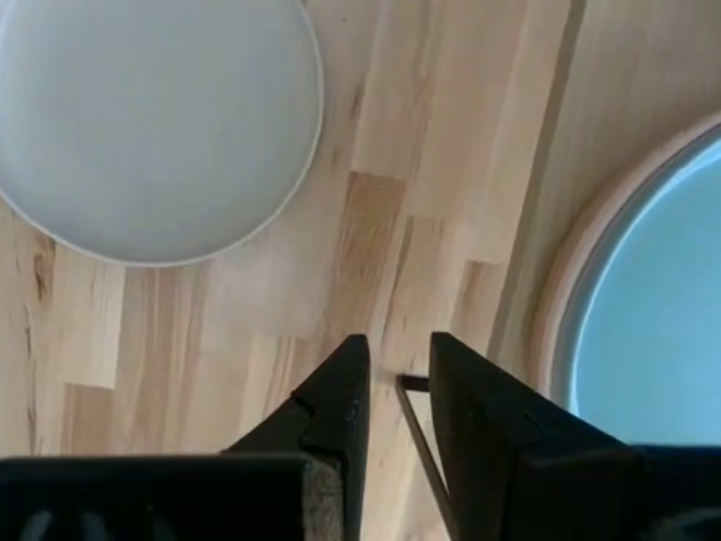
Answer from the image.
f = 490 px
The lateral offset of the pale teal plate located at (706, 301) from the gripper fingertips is 12 cm right.
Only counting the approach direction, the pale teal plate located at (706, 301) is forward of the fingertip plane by 7 cm.
